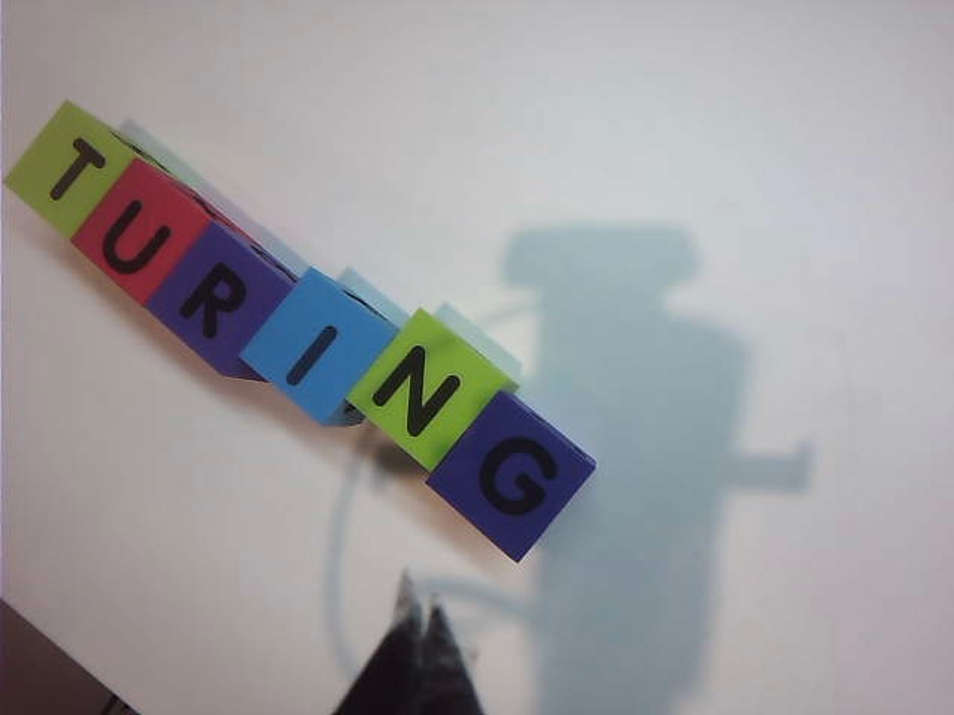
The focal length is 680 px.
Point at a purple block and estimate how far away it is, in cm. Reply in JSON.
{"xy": [512, 472], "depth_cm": 27.3}
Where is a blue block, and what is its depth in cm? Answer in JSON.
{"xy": [322, 338], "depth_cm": 29.2}
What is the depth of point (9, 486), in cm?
36.5
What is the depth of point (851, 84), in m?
0.318
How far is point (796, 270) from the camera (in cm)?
31.3
